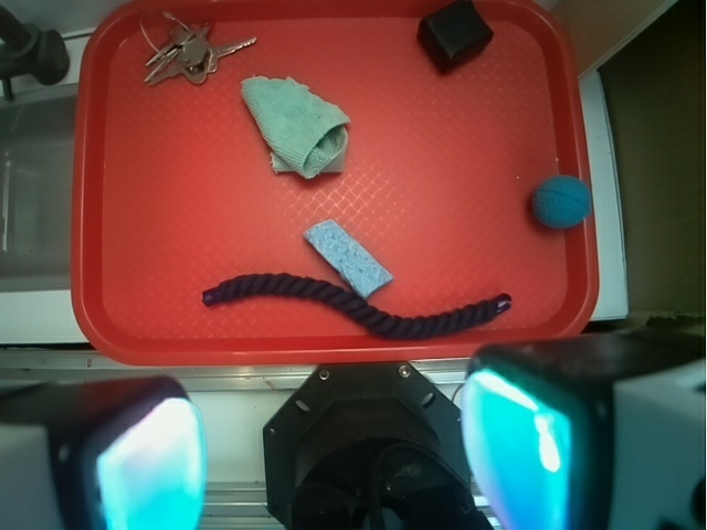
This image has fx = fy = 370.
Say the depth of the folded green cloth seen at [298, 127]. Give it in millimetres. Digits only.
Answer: 292
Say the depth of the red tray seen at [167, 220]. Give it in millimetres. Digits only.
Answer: 309
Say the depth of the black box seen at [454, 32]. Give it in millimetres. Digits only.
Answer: 299
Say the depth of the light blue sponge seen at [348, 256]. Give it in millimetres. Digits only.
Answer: 297
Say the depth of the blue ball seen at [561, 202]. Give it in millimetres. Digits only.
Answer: 286
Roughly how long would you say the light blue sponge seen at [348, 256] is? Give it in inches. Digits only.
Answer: 2.9
